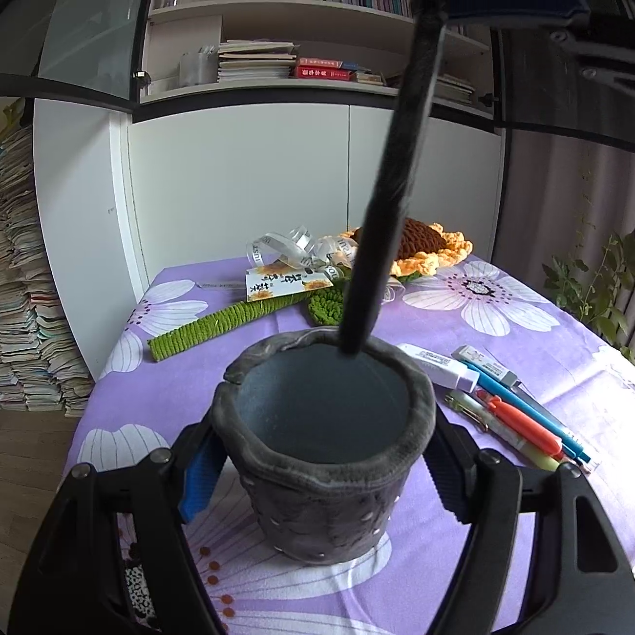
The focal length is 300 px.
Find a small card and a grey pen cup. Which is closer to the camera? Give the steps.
Small card: pixel (268, 281), depth ~ 34.2 cm
Grey pen cup: pixel (323, 433), depth ~ 8.7 cm
Compare the depths: 8.7 < 34.2
Answer: grey pen cup
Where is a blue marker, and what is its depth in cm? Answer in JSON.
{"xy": [486, 380], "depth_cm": 21.3}
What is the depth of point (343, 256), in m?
0.317
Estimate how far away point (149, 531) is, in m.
0.045
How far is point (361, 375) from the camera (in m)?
0.103
